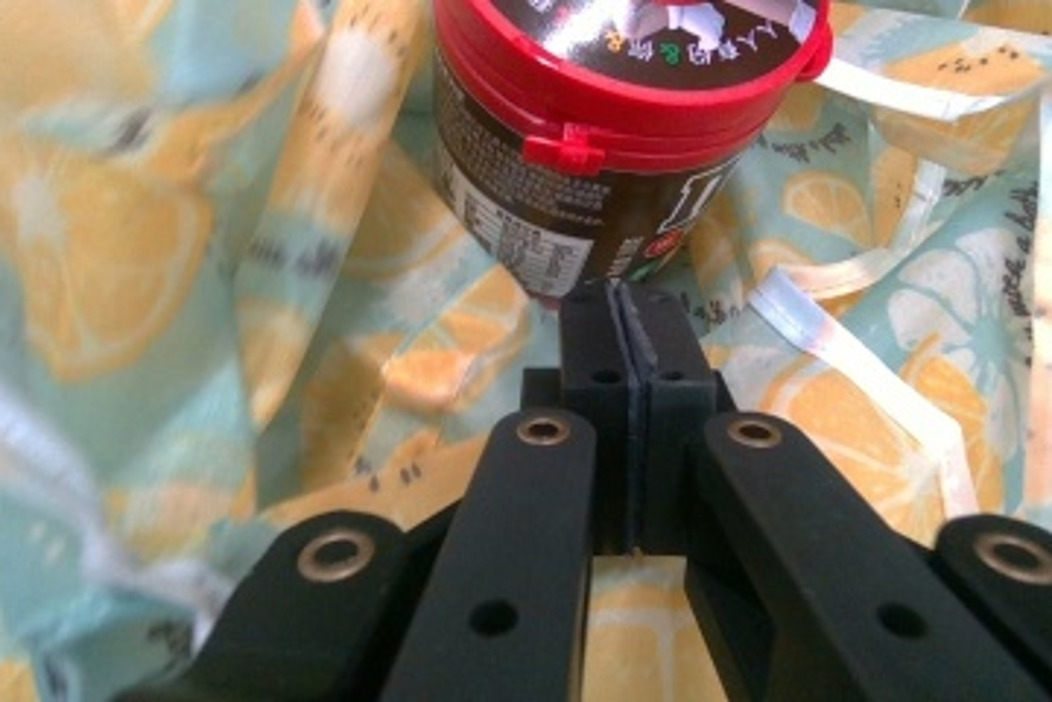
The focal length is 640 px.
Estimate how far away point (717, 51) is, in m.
0.093
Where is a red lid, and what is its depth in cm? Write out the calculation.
Position in the image: (650, 95)
Opposite edges: (466, 86), (787, 86)
Span in pixels = 787 − 466 = 321 px
Actual span ≈ 4.9 cm
Depth = focal length × actual span / span in pixels = 640 × 4.9 / 321 = 9.8 cm
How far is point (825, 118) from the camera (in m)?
0.159
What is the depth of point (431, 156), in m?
0.137
